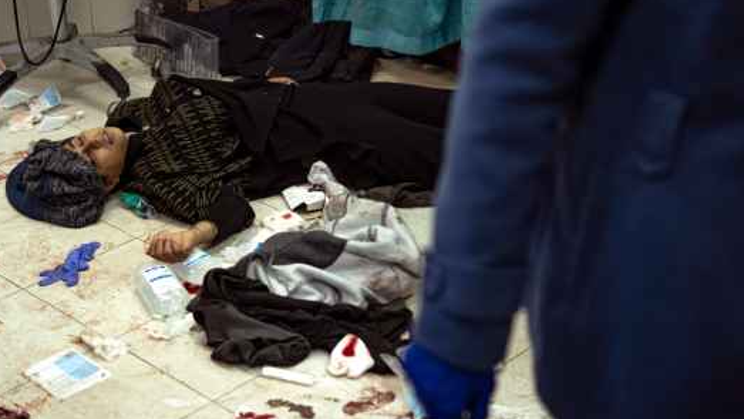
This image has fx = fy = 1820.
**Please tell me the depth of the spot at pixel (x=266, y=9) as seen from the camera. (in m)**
I'd estimate 4.766 metres.

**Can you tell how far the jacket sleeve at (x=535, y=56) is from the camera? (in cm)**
Its depth is about 193.7 centimetres.

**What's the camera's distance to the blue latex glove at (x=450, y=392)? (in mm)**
That's 2063 millimetres.

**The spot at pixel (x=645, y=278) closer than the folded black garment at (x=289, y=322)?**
Yep

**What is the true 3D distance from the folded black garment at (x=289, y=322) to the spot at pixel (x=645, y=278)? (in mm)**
Looks like 1344 millimetres.

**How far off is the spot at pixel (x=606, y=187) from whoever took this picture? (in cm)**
201.1 centimetres.

